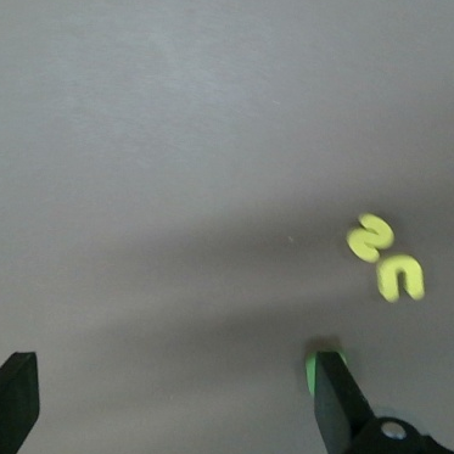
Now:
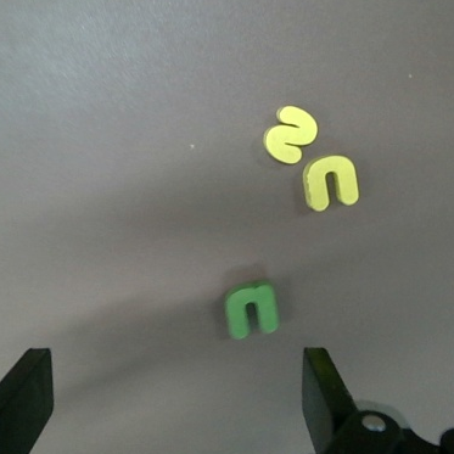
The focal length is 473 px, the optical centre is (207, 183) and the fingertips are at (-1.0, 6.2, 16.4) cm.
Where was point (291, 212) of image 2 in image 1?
[366, 299]
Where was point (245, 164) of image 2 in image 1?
[331, 257]
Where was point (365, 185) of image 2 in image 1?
[430, 286]
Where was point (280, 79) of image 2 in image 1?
[365, 192]
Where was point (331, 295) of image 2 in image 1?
[395, 369]
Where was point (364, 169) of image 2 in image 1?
[430, 273]
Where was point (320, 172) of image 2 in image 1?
[392, 269]
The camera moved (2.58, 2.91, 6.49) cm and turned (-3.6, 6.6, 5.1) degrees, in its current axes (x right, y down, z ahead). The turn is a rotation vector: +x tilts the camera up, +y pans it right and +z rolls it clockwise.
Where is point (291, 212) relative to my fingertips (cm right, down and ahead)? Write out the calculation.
In image 1: (366, 299)
Lens distortion: small
Corrected for the turn = (366, 299) rotated by (3.6, -6.6, -5.1) degrees = (314, 253)
Parallax in y = 253 − 212 = 41 px
Pixels from centre = 253 − 183 = 70 px
Depth = (focal length × move down − pixels from centre × move ahead) / parallax = (473 × 2.91 − 70 × 6.49) / 41 = (1376.43 − 454.3) / 41 = 922.13 / 41 = 22.5 cm
Right of the camera = (x − centre x) × depth / focal length = (291 − 207) × 22.5 / 473 = 4.0 cm
Down from the camera = (y − centre y) × depth / focal length = (212 − 183) × 22.5 / 473 = 1.4 cm
Offset = (right, down, depth) − fingertips = (4.0, 1.4, 22.5) − (-1.0, 6.2, 16.4) = (5.0, -4.8, 6.1) cm
Between the fingers? no
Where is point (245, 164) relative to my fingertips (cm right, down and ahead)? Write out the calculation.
In image 1: (331, 257)
Lens distortion: small
Corrected for the turn = (331, 257) rotated by (3.6, -6.6, -5.1) degrees = (278, 217)
Parallax in y = 217 − 164 = 53 px
Pixels from centre = 217 − 183 = 34 px
Depth = (focal length × move down − pixels from centre × move ahead) / parallax = (473 × 2.91 − 34 × 6.49) / 53 = (1376.43 − 220.66) / 53 = 1155.77 / 53 = 21.8 cm
Right of the camera = (x − centre x) × depth / focal length = (245 − 207) × 21.8 / 473 = 1.8 cm
Down from the camera = (y − centre y) × depth / focal length = (164 − 183) × 21.8 / 473 = -0.9 cm
Offset = (right, down, depth) − fingertips = (1.8, -0.9, 21.8) − (-1.0, 6.2, 16.4) = (2.8, -7.1, 5.4) cm
Between the fingers? no
